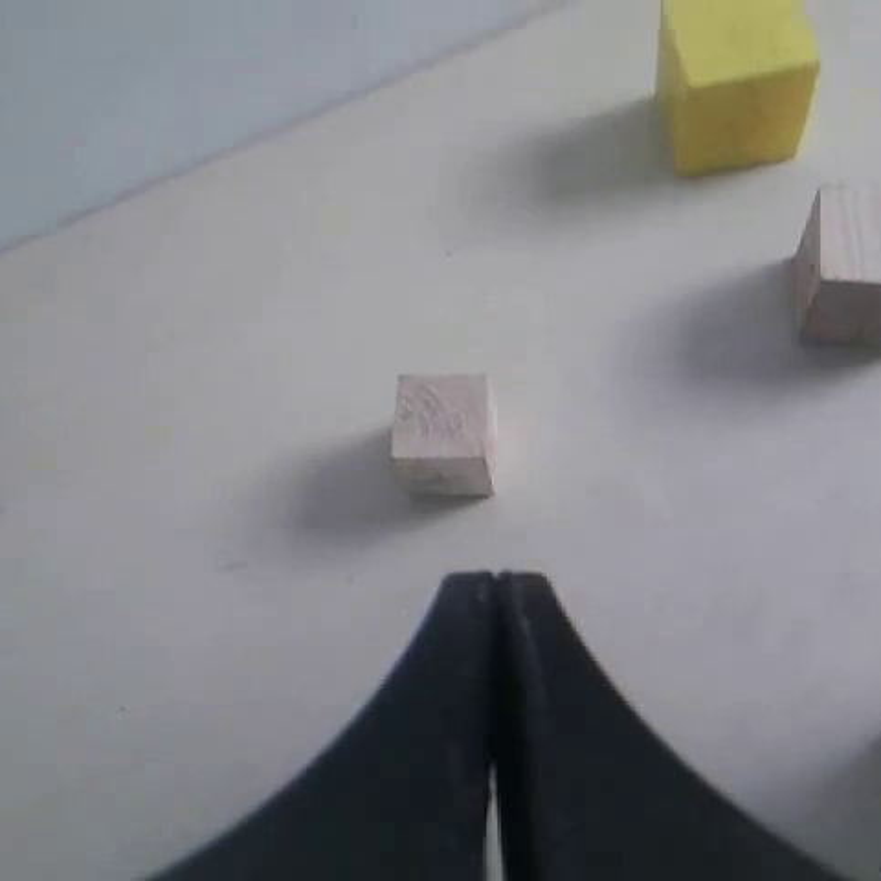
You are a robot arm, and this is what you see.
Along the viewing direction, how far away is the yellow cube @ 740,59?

About 41.4 centimeters from the camera.

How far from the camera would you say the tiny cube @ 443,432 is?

Maybe 36.6 centimeters.

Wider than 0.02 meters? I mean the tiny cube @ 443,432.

yes

